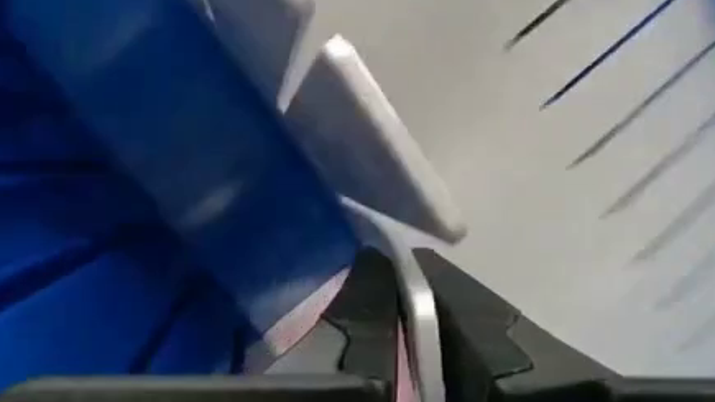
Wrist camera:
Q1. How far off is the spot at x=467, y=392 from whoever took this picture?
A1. In this image, the depth of the spot at x=467, y=392 is roughly 2.7 inches.

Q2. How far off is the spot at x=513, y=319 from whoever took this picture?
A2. In this image, the depth of the spot at x=513, y=319 is roughly 2.9 inches.

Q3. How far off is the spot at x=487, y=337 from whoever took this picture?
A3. In this image, the depth of the spot at x=487, y=337 is roughly 2.7 inches.

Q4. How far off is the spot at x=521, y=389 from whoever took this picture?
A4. In this image, the depth of the spot at x=521, y=389 is roughly 2.2 inches.

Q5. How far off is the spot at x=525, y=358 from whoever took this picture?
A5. In this image, the depth of the spot at x=525, y=358 is roughly 2.5 inches.

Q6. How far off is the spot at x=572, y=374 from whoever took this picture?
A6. In this image, the depth of the spot at x=572, y=374 is roughly 2.3 inches.

